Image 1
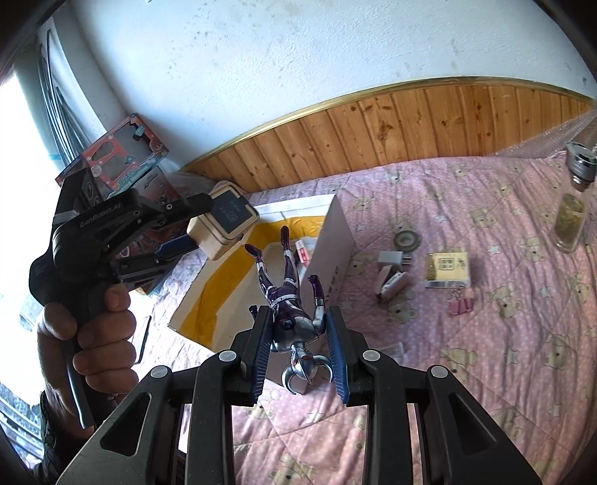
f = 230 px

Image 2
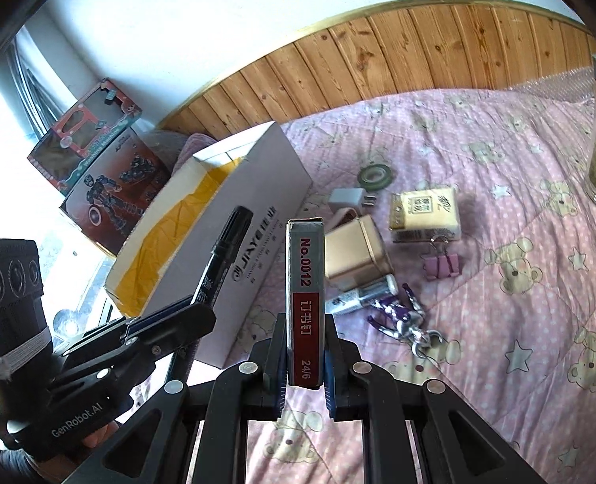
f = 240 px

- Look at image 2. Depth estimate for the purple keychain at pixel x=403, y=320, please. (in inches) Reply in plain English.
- The purple keychain at pixel x=403, y=320 sits about 7.1 in away.
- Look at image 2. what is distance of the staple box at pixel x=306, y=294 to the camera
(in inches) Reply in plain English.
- Estimated at 3.6 in.
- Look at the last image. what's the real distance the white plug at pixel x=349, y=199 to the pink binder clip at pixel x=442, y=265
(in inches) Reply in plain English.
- About 5.5 in, straight-line.
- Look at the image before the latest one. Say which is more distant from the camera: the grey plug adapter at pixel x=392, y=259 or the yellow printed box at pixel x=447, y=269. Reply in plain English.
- The grey plug adapter is more distant.
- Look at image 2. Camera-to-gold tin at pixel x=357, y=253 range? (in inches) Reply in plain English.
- Looks like 7.7 in.
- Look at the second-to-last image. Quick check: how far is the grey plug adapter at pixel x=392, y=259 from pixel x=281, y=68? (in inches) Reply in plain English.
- I'd say 22.5 in.
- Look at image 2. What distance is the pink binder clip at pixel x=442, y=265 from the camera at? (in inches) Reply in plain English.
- Depth: 7.6 in.
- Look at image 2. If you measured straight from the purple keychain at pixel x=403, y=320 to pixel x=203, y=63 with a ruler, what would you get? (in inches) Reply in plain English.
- I'd say 31.4 in.
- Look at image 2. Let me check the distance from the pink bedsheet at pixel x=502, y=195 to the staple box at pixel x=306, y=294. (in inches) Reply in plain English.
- Somewhere around 10.5 in.
